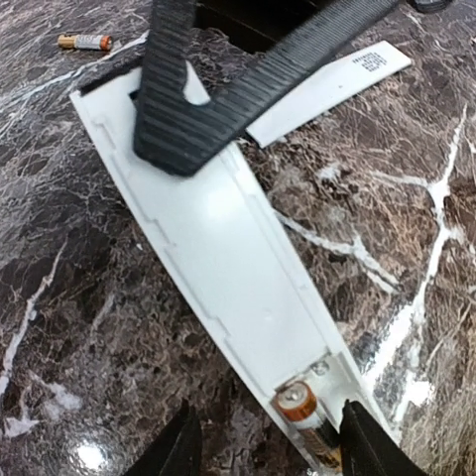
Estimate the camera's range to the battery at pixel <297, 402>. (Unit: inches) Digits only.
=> 3.2
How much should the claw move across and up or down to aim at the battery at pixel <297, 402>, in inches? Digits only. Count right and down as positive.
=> [0.3, -0.6]
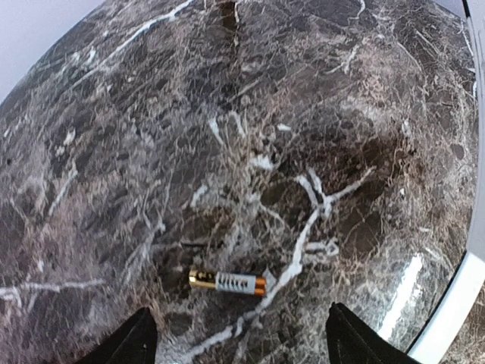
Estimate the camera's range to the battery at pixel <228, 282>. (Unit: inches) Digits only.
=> 5.5
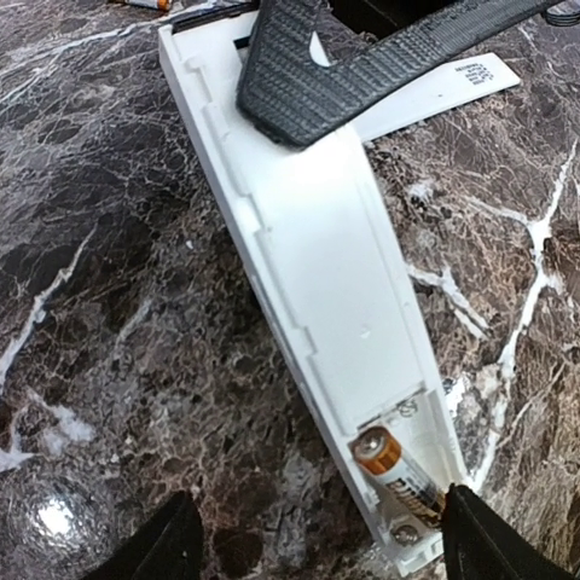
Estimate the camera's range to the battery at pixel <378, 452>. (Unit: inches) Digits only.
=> 3.3
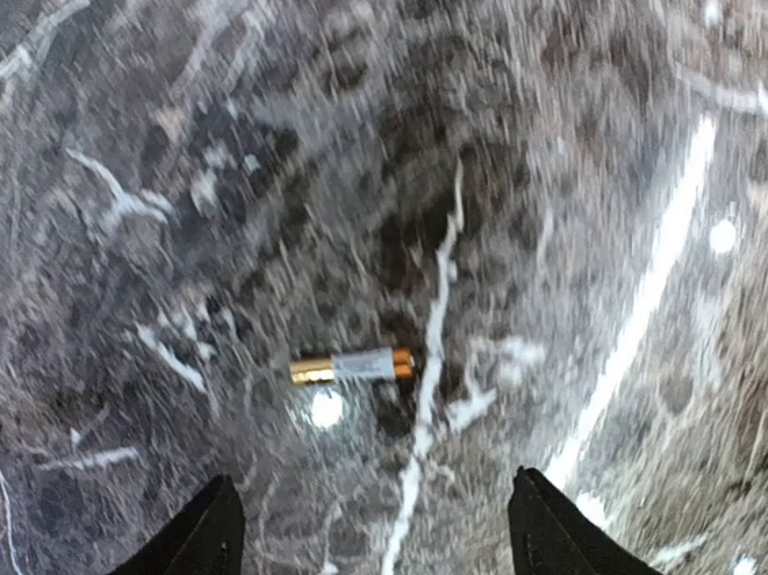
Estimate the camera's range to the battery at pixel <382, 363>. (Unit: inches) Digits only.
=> 6.5
